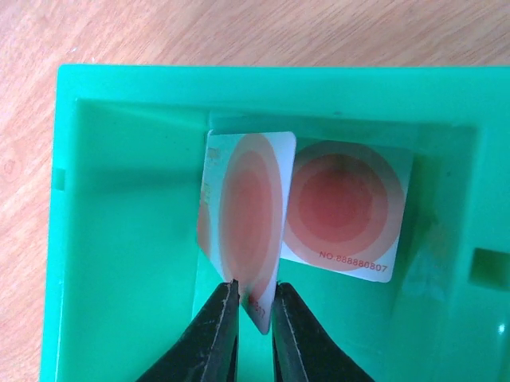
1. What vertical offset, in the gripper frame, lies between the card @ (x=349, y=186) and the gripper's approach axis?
2 cm up
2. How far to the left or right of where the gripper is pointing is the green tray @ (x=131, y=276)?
5 cm to the left
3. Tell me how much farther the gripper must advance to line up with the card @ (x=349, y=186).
Approximately 4 cm
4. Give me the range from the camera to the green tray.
Approximately 12 cm
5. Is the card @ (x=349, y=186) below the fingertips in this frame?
No
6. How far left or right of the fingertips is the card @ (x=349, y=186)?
4 cm to the right
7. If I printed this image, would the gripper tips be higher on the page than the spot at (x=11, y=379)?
Yes
